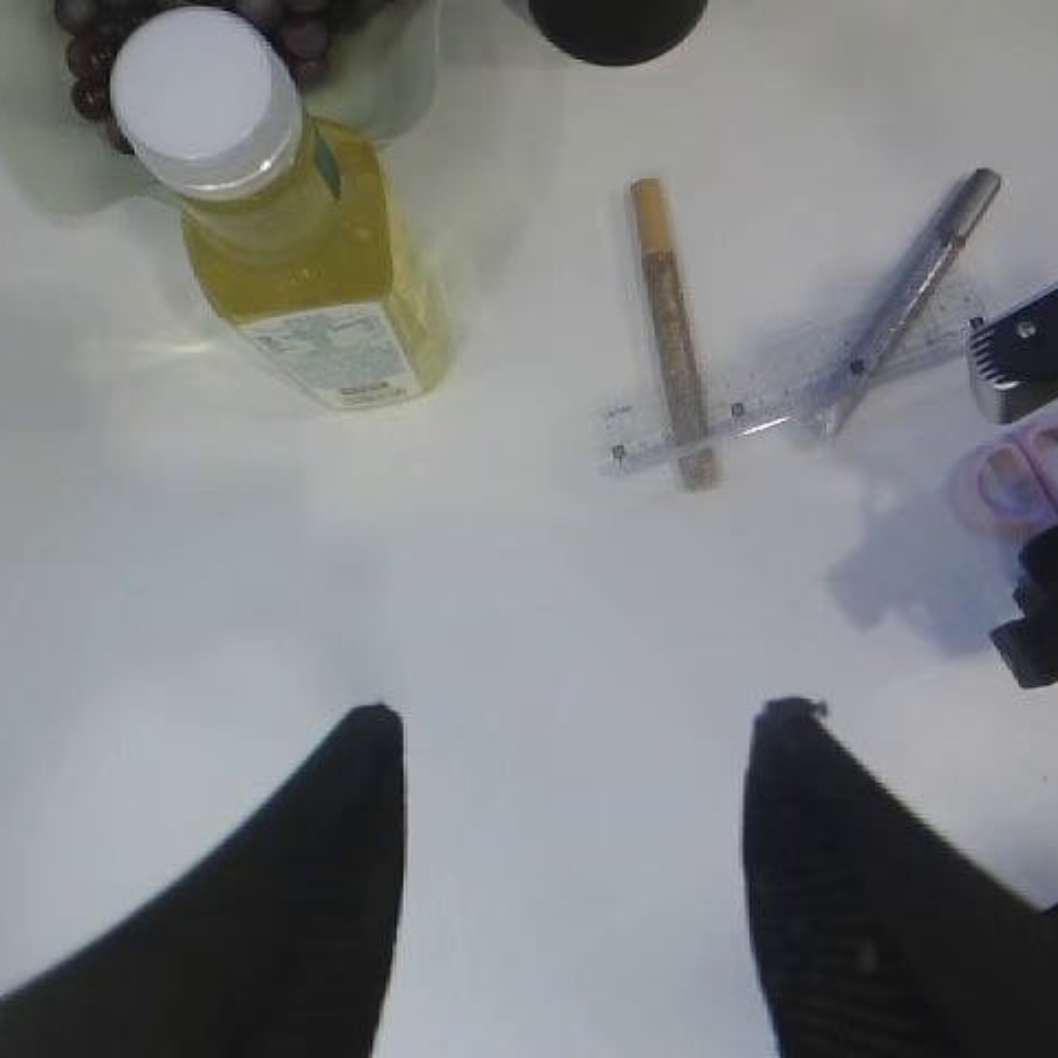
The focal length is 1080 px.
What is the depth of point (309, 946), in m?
0.082
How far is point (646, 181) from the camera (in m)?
0.443
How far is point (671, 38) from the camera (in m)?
0.455
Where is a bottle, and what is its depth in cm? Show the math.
Pixel: (296, 236)
Edge pixels: (190, 255), (379, 159)
Size in pixels = √((379 − 190)² + (255 − 159)²) = 212 px
True size ≈ 6.0 cm
Distance = focal length × true size ÷ size in pixels = 1080 × 6.0 ÷ 212 = 30.6 cm
